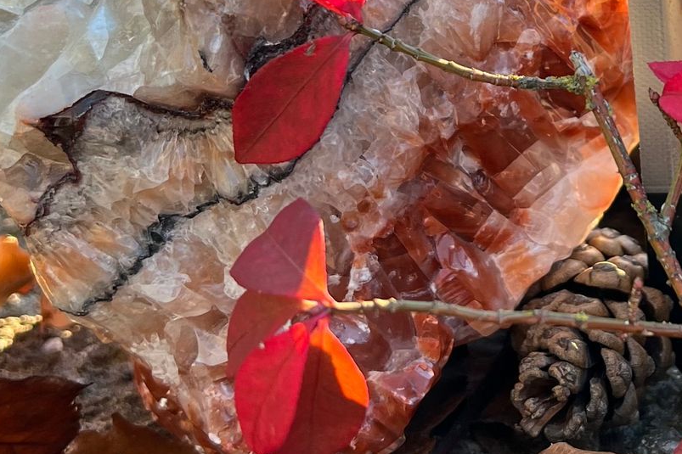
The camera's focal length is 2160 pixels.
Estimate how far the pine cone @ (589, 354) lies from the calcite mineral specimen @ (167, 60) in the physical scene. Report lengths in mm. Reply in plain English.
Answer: The pine cone @ (589, 354) lies at a distance from the calcite mineral specimen @ (167, 60) of about 78 mm.
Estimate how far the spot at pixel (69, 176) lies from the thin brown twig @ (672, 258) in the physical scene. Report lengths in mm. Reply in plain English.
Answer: The spot at pixel (69, 176) lies at a distance from the thin brown twig @ (672, 258) of about 92 mm.
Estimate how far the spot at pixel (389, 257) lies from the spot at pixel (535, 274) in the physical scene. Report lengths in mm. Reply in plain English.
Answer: The spot at pixel (389, 257) lies at a distance from the spot at pixel (535, 274) of about 24 mm.
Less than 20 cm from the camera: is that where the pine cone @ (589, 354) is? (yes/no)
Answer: No.
